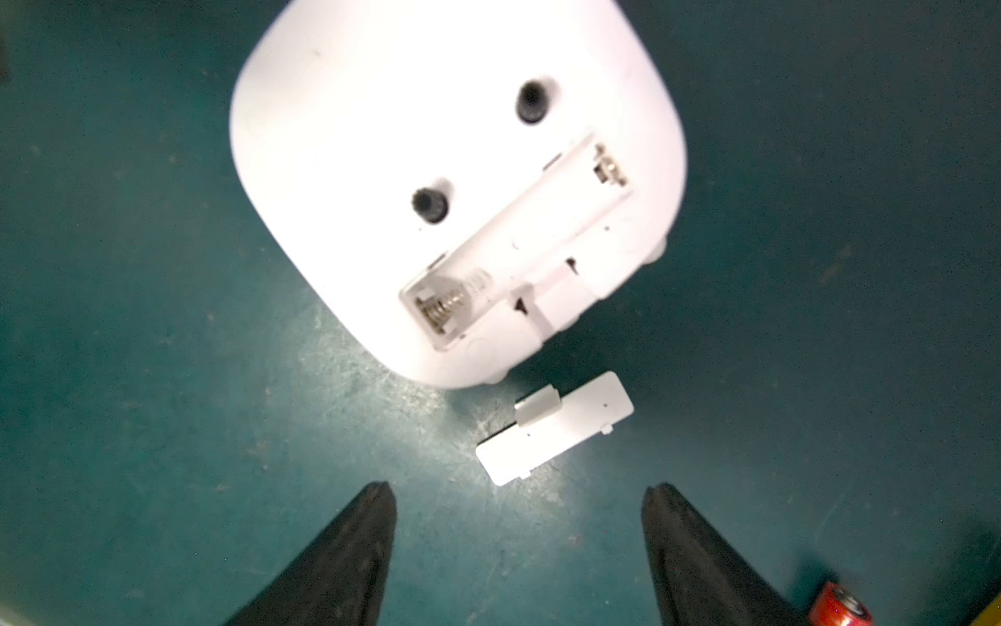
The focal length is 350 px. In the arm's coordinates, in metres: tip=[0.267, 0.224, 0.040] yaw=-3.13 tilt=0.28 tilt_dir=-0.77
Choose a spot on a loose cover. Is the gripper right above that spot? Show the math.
Loose cover: pixel (556, 428)
Spot straight below the gripper: (527, 430)
Offset right in the image ≈ 0.010 m
Offset up in the image ≈ 0.002 m
Image right, in the arm's axes = (cos(yaw), sin(yaw)) = (cos(-3.13), sin(-3.13)) = (-1.000, -0.012)
Image up, in the arm's axes = (-sin(yaw), cos(yaw)) = (0.012, -1.000)
Move = offset right × image right + offset up × image up = 0.010 × (-1.000, -0.012) + 0.002 × (0.012, -1.000) = (-0.010, -0.002) m
Target = tip + move = (0.267, 0.224) + (-0.010, -0.002) = (0.257, 0.222) m
Length of the move = √((-0.010)² + (-0.002)²) = 0.010 m
Lined up (within 0.02 m)? 0.010 < 0.02, so yes
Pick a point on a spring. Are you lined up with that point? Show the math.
Spring: pixel (447, 309)
Spot straight below the gripper: (527, 430)
Offset right in the image ≈ -0.026 m
Offset up in the image ≈ 0.042 m
Image right, in the arm's axes = (cos(yaw), sin(yaw)) = (cos(-3.13), sin(-3.13)) = (-1.000, -0.012)
Image up, in the arm's axes = (-sin(yaw), cos(yaw)) = (0.012, -1.000)
Move = offset right × image right + offset up × image up = -0.026 × (-1.000, -0.012) + 0.042 × (0.012, -1.000) = (0.027, -0.042) m
Target = tip + move = (0.267, 0.224) + (0.027, -0.042) = (0.294, 0.182) m
Length of the move = √(0.027² + (-0.042)²) = 0.050 m
Lined up (within 0.02 m)? 0.050 ≥ 0.02, so no
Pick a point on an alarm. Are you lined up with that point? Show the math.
Alarm: pixel (443, 189)
Spot straight below the gripper: (527, 430)
Offset right in the image ≈ -0.022 m
Offset up in the image ≈ 0.077 m
Image right, in the arm's axes = (cos(yaw), sin(yaw)) = (cos(-3.13), sin(-3.13)) = (-1.000, -0.012)
Image up, in the arm's axes = (-sin(yaw), cos(yaw)) = (0.012, -1.000)
Move = offset right × image right + offset up × image up = -0.022 × (-1.000, -0.012) + 0.077 × (0.012, -1.000) = (0.023, -0.077) m
Target = tip + move = (0.267, 0.224) + (0.023, -0.077) = (0.290, 0.147) m
Length of the move = √(0.023² + (-0.077)²) = 0.080 m
Lined up (within 0.02 m)? 0.080 ≥ 0.02, so no
